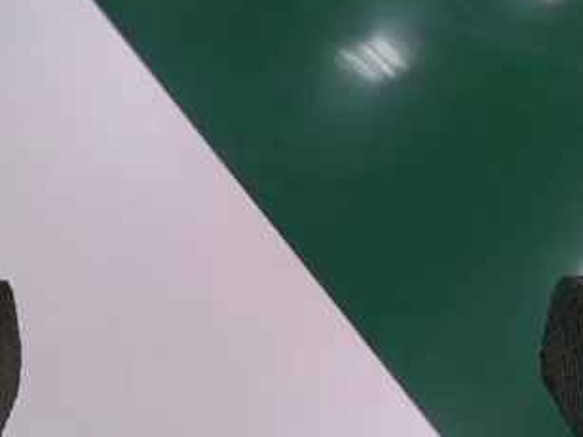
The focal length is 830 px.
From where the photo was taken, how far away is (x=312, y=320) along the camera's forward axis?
63.6 centimetres

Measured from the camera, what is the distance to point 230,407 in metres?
0.57

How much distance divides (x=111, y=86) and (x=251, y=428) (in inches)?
12.31

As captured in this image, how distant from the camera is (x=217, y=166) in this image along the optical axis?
694mm

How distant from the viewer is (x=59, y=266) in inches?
23.36

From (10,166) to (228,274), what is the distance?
0.19 metres

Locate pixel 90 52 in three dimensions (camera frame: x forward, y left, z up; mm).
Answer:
(709, 174, 142)

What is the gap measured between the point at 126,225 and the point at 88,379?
0.13m

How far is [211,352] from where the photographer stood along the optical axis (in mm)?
595

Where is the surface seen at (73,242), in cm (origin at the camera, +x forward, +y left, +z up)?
(60.9, 16.4, -1.8)

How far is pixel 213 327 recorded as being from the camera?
0.61 m

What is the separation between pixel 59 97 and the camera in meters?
0.67

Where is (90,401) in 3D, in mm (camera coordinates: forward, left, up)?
(548, 137, -124)

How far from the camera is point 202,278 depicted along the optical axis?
627 mm

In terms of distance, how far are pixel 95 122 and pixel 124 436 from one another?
0.27 metres

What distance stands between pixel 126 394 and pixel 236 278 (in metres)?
0.13

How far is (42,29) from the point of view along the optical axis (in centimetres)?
70.3
